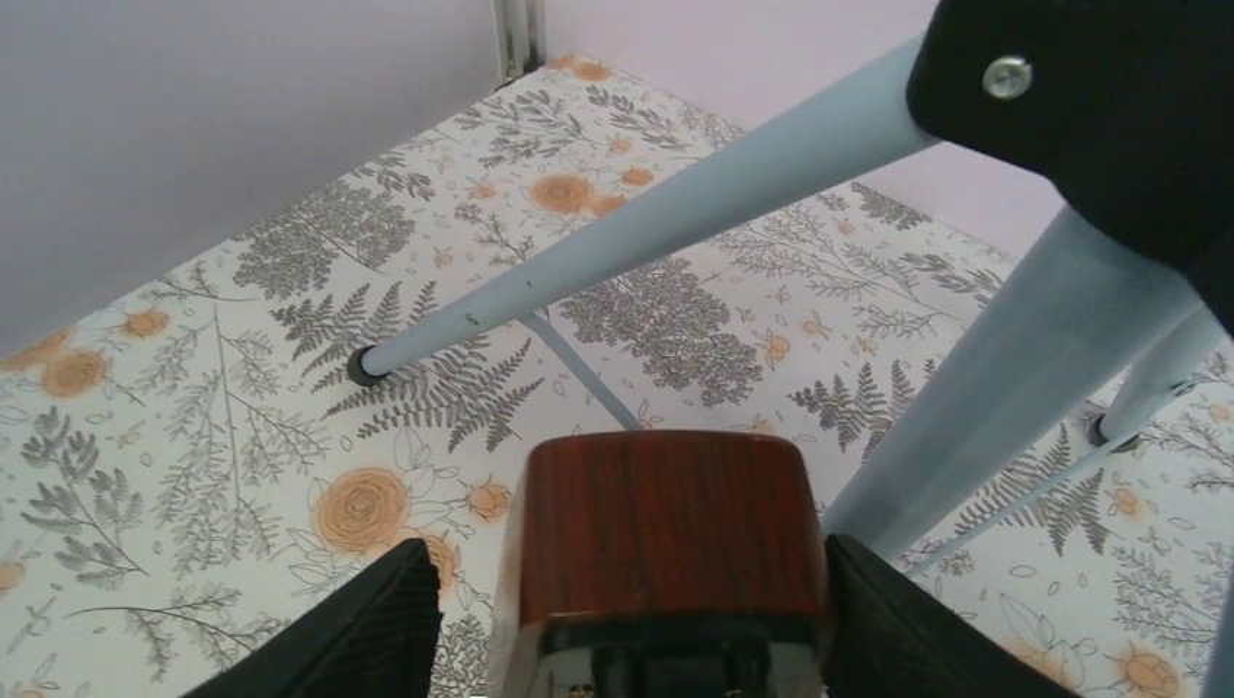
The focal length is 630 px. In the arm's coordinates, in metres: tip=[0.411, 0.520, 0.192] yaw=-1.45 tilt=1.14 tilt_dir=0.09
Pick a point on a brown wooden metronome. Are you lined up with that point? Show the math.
Brown wooden metronome: at (661, 588)
Spot straight below the gripper: (632, 576)
Gap right in the picture ≈ 0.003 m
Gap up in the picture ≈ -0.009 m
Picture right, in the arm's axes = (cos(yaw), sin(yaw)) = (cos(-1.45), sin(-1.45)) = (0.121, -0.993)
Picture up, in the arm's axes = (-sin(yaw), cos(yaw)) = (0.993, 0.121)
Move = gap right × picture right + gap up × picture up = 0.003 × (0.121, -0.993) + (-0.009) × (0.993, 0.121) = (-0.009, -0.004) m
Goal = tip + move = (0.411, 0.520) + (-0.009, -0.004) = (0.402, 0.516) m
Length of the move = √((-0.009)² + (-0.004)²) = 0.010 m
Lined up (within 0.02 m)? 0.010 < 0.02, so yes
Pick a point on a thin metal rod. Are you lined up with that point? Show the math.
Thin metal rod: at (846, 131)
Spot straight below the gripper: (632, 576)
Gap right in the picture ≈ 0.026 m
Gap up in the picture ≈ 0.040 m
Picture right, in the arm's axes = (cos(yaw), sin(yaw)) = (cos(-1.45), sin(-1.45)) = (0.121, -0.993)
Picture up, in the arm's axes = (-sin(yaw), cos(yaw)) = (0.993, 0.121)
Move = gap right × picture right + gap up × picture up = 0.026 × (0.121, -0.993) + 0.040 × (0.993, 0.121) = (0.043, -0.021) m
Goal = tip + move = (0.411, 0.520) + (0.043, -0.021) = (0.454, 0.499) m
Length of the move = √(0.043² + (-0.021)²) = 0.048 m
Lined up (within 0.02 m)? 0.048 ≥ 0.02, so no
